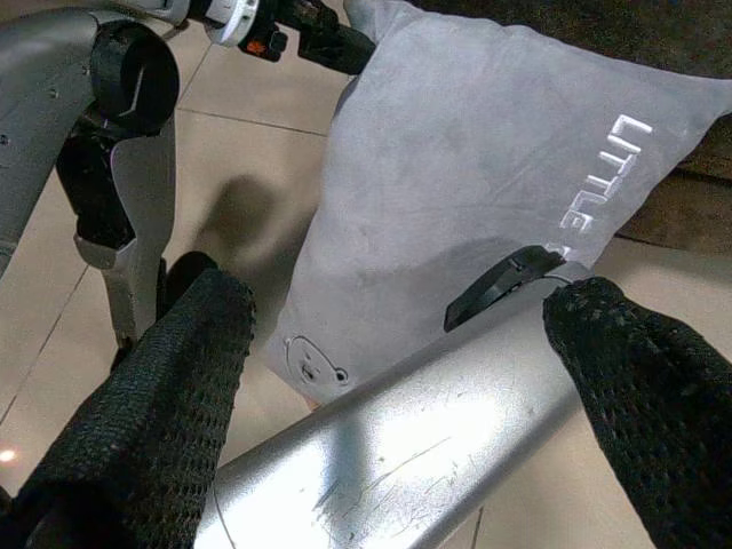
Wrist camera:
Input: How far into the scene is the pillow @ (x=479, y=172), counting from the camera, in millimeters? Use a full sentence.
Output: The camera is separated from the pillow @ (x=479, y=172) by 292 mm.
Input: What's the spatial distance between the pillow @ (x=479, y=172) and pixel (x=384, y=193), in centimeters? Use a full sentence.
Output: distance from the pillow @ (x=479, y=172) to pixel (x=384, y=193) is roughly 7.2 cm
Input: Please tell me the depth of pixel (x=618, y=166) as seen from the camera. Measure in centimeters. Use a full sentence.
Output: Along the camera's viewing axis, pixel (x=618, y=166) is 26.3 cm out.
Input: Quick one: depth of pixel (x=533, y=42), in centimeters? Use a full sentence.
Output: Pixel (x=533, y=42) lies at roughly 27.5 cm from the camera.
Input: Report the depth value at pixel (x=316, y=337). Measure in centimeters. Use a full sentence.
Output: Relative to the camera, pixel (x=316, y=337) sits at a depth of 41.8 cm.
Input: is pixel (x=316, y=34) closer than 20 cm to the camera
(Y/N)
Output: N.
